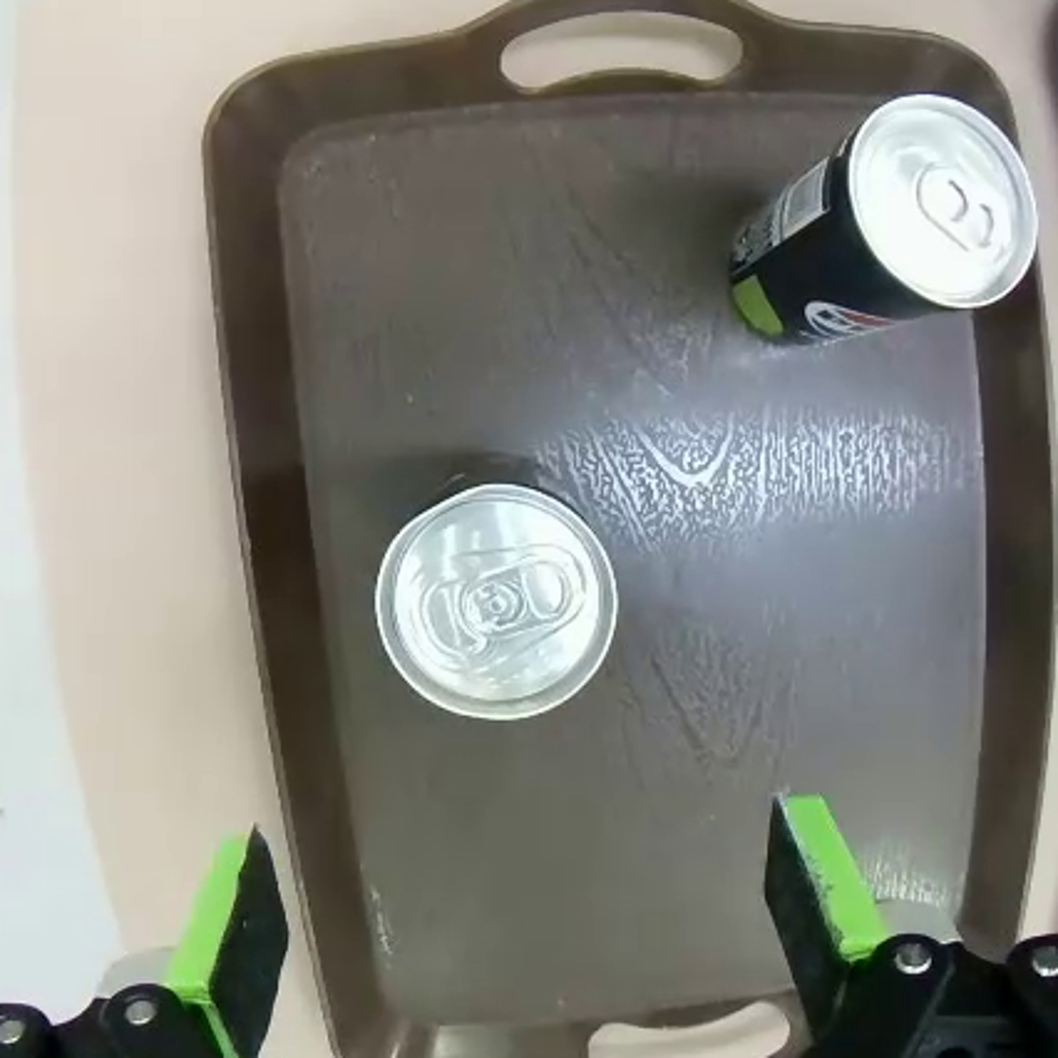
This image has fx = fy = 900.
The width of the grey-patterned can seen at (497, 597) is 52 mm.
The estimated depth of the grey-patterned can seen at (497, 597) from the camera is 193 mm.
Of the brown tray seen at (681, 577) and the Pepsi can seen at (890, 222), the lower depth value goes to the Pepsi can.
